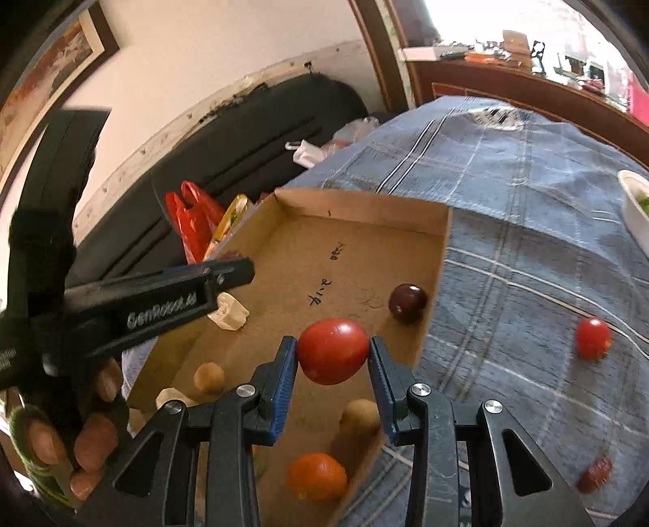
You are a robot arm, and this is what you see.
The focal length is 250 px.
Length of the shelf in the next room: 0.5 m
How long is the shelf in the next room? The shelf in the next room is 0.5 m long.
Check: the dark plum at (407, 303) nearer than 10 cm to camera? Return a boolean. False
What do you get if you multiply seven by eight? Seven times eight is 56.
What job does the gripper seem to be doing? Picking up or placing a tomato
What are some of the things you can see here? Gripper, cardboard box, small fruits, blue cloth, red bag
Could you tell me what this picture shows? A hand-held gripper with two black jaws is around a red tomato above a shallow cardboard box, with more small round items in the box and on a blue cloth.
